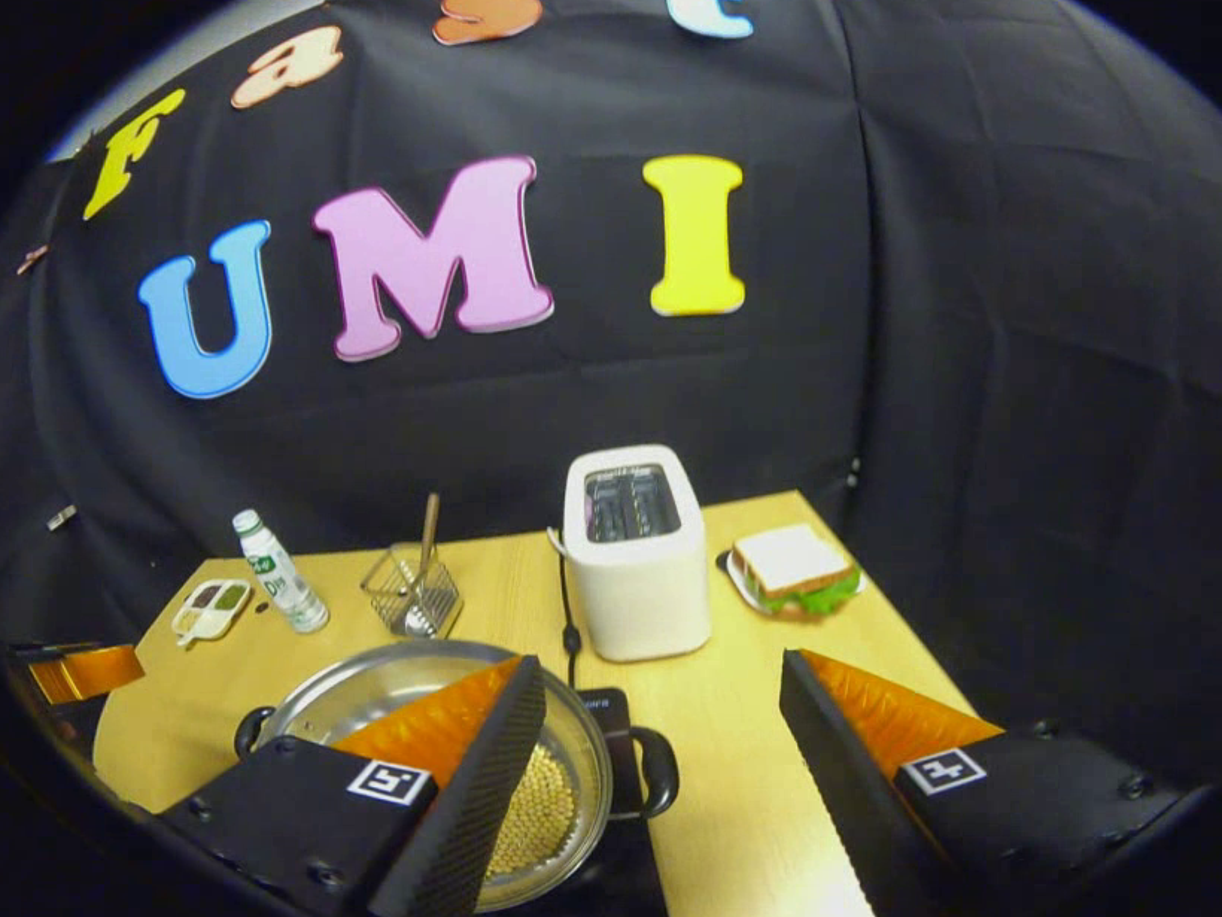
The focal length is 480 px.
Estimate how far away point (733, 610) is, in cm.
51.3
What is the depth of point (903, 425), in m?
0.86
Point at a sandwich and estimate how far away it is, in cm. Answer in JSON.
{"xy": [795, 571], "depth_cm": 48.9}
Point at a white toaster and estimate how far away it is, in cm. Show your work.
Pixel: (629, 515)
Edge pixels: (569, 562), (706, 543)
Apparent size = √((706 - 569)² + (562 - 543)²) = 138 px
Actual size ≈ 11.8 cm
Depth = focal length · actual size / apparent size = 480 · 11.8 / 138 = 41.0 cm
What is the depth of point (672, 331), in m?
0.80
